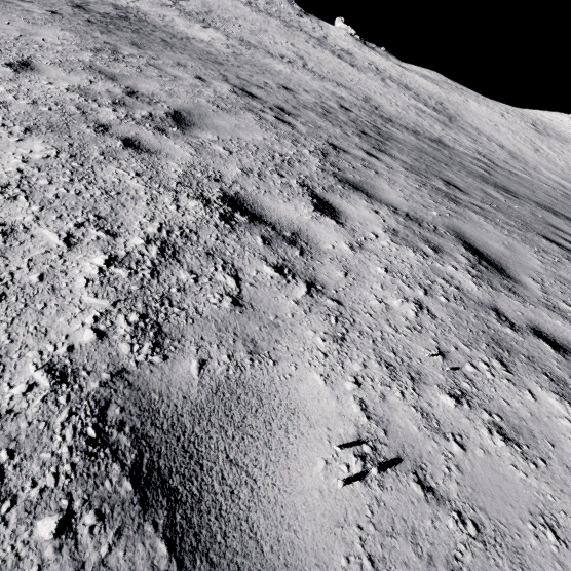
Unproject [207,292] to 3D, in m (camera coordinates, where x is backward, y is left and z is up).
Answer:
(-1.90, 0.46, -0.04)

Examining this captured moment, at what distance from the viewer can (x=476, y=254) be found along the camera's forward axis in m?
3.88

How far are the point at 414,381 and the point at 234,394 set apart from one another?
105cm

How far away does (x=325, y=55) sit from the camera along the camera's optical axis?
29086 mm

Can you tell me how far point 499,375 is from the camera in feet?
7.17

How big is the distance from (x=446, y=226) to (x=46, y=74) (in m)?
5.37

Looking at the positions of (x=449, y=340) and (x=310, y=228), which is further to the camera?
(x=310, y=228)

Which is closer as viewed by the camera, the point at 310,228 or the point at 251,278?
the point at 251,278

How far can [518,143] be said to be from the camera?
3263 cm

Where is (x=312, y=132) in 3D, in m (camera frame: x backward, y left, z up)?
(-6.63, -0.52, 3.02)

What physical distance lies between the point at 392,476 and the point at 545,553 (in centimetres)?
65

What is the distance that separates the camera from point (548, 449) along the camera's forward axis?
1.80m

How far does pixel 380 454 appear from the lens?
1446mm

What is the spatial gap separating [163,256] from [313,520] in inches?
62.5

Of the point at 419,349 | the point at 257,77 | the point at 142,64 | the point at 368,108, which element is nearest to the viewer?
the point at 419,349

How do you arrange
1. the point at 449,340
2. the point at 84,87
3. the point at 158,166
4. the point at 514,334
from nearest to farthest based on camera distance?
the point at 449,340
the point at 514,334
the point at 158,166
the point at 84,87

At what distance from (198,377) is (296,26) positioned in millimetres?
46503

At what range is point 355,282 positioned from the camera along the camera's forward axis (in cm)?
252

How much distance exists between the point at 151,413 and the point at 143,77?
609 centimetres

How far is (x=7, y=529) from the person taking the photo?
87 centimetres

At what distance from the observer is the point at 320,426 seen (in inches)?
57.3

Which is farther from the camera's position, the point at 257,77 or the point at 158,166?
the point at 257,77

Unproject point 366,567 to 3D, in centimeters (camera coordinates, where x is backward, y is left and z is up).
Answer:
(-110, -27, -95)
